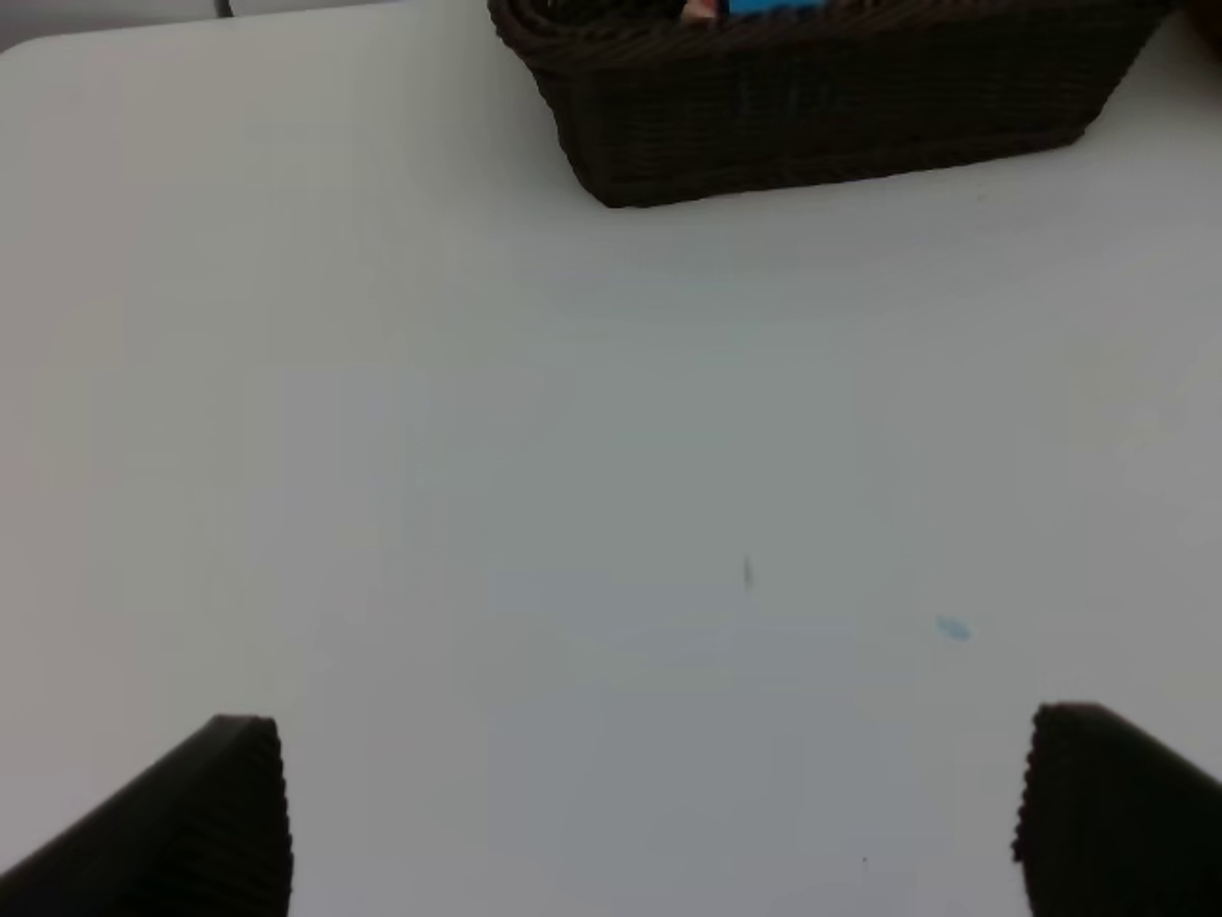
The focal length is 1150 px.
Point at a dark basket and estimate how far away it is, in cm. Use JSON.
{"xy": [823, 104], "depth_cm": 45.5}
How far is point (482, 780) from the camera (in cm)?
34.5
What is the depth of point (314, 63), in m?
0.580
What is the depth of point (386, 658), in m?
0.373
